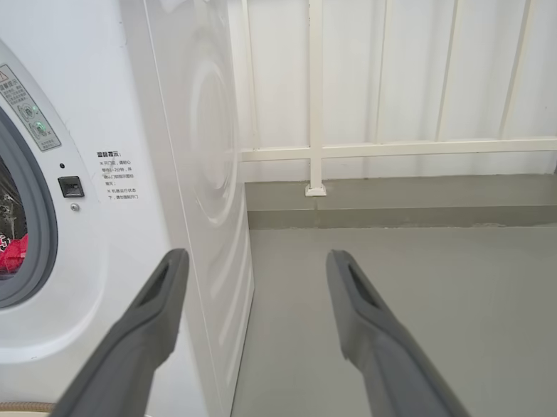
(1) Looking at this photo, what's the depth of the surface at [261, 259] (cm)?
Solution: The depth is 111.7 cm.
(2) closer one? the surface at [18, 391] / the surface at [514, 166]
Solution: The surface at [18, 391] is the nearer one.
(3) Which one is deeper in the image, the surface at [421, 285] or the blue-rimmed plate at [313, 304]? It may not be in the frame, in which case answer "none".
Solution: none
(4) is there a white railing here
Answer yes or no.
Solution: yes
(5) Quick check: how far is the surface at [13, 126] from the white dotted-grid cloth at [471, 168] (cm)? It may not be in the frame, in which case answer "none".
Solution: none
